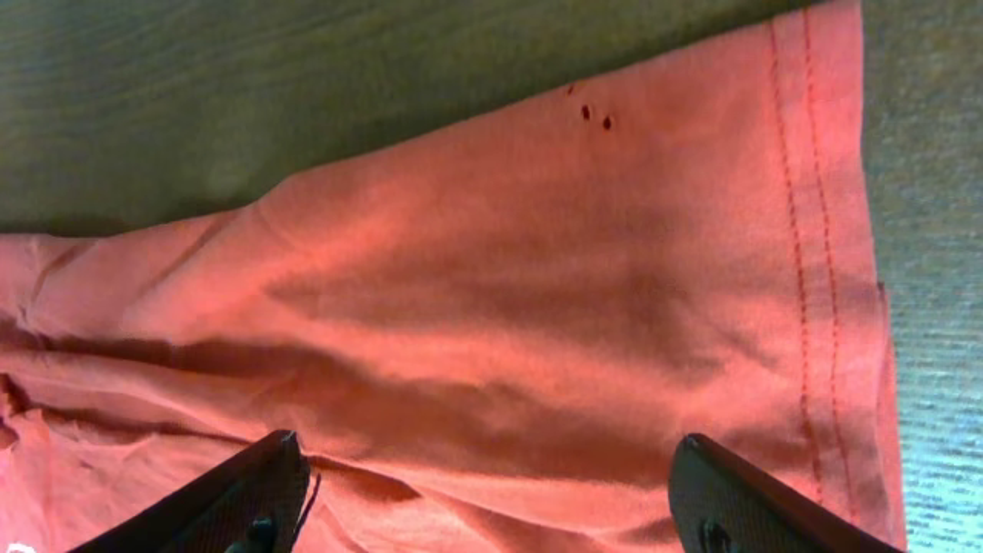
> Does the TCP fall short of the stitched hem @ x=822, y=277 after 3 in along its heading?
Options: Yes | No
No
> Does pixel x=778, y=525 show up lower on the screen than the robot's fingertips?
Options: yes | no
yes
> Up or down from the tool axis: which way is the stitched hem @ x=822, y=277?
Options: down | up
up
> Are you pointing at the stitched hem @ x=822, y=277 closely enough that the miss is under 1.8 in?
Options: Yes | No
No
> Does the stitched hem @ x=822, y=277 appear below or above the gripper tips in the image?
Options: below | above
above
